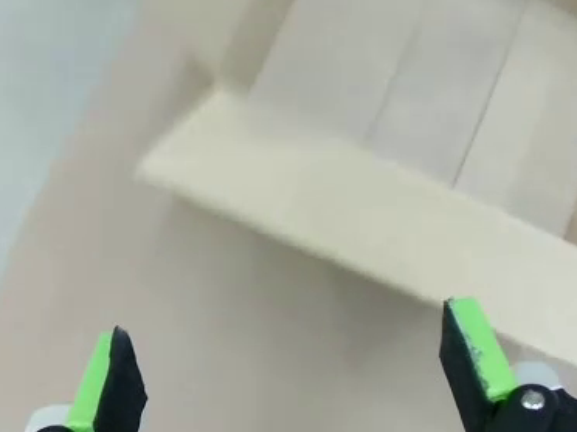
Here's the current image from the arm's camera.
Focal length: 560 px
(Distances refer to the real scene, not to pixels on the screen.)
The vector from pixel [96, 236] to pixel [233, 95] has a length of 213 millimetres.
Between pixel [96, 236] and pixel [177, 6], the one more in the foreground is pixel [177, 6].
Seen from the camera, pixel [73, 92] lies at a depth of 1474 millimetres.
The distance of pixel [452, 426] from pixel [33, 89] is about 1446 millimetres.
